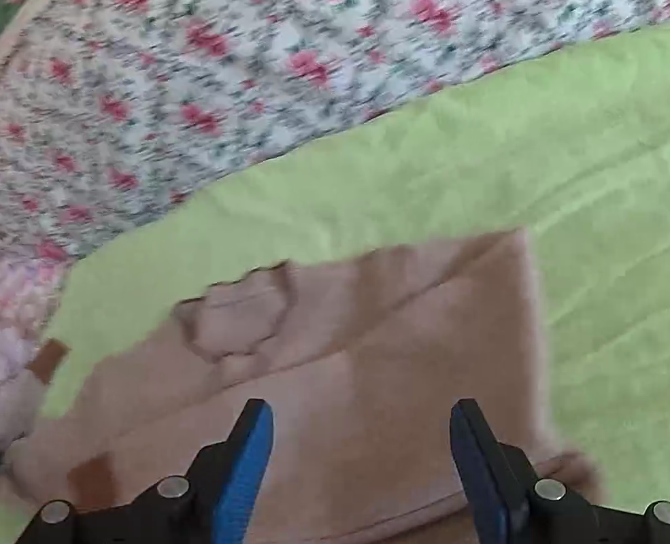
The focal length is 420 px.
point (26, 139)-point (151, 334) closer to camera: point (151, 334)
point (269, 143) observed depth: 19in
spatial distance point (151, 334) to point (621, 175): 18in
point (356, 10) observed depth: 15in
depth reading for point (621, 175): 10in
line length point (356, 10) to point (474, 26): 5in
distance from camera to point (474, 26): 14in
